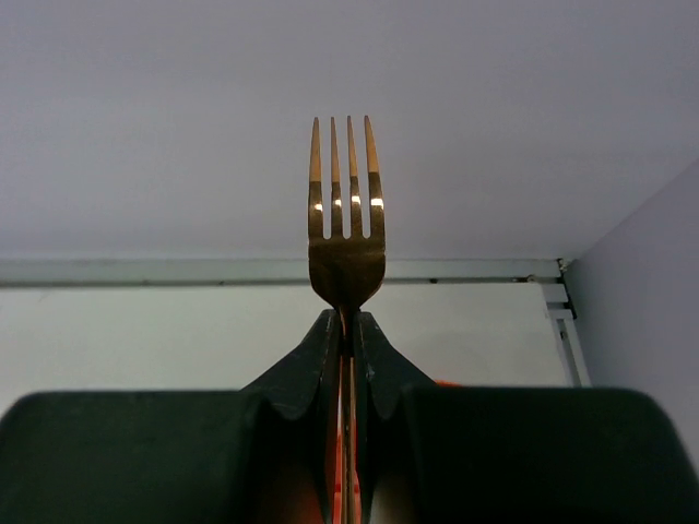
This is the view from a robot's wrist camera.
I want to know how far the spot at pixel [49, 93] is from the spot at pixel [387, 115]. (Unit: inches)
8.0 in

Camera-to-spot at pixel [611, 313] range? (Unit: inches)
16.6 in

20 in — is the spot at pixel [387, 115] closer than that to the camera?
yes

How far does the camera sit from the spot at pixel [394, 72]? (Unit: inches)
9.8 in

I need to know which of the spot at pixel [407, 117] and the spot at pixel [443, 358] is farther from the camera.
the spot at pixel [443, 358]

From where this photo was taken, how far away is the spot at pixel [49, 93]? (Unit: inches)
9.8 in

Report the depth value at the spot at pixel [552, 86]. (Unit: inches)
10.3 in

